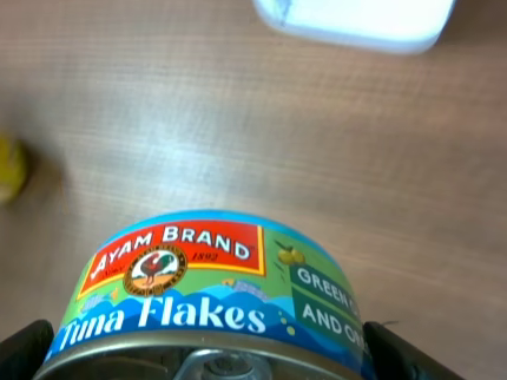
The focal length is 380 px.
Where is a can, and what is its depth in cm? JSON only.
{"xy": [211, 326], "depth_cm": 6.2}
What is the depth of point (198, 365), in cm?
6.7
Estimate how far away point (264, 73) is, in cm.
21.5
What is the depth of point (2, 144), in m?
0.276
